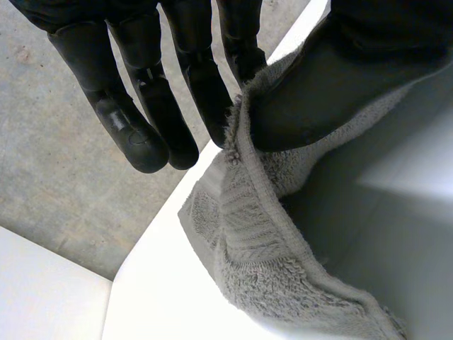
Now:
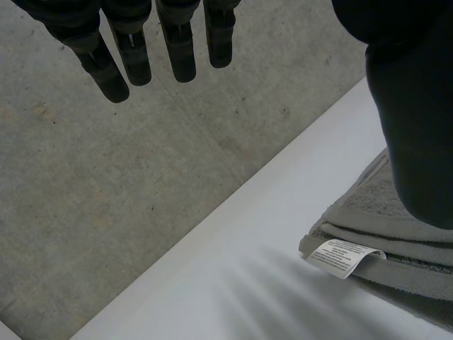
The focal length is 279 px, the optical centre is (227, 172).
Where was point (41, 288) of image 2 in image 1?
[85, 224]
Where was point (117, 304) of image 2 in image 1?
[156, 222]
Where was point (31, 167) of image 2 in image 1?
[36, 116]
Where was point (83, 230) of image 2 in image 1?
[105, 166]
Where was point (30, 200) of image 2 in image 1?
[47, 148]
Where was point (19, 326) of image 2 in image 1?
[78, 258]
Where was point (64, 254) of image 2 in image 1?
[94, 191]
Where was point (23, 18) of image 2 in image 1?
out of view
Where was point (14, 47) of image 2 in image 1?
out of view
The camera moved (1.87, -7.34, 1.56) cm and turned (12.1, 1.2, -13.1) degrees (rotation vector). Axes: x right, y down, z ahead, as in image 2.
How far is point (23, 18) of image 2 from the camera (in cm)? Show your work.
In image 1: out of view, so can't triangulate
Estimated depth ≈ 56.2 cm
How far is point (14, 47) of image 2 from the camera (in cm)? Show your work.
In image 1: out of view, so can't triangulate
Estimated depth ≈ 55.7 cm
